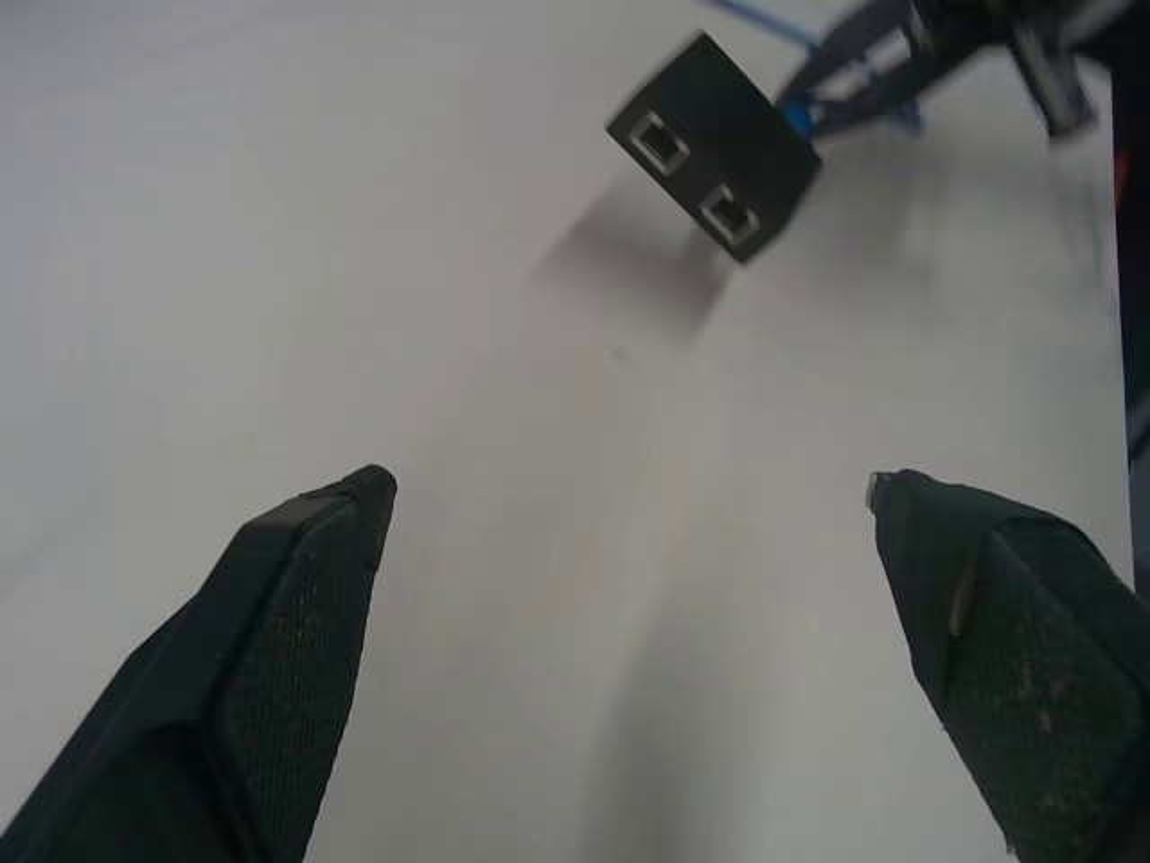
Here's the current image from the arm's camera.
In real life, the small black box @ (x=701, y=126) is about 60 mm long.
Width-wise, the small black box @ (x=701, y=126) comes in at 41 mm.
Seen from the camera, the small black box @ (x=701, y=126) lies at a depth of 213 mm.
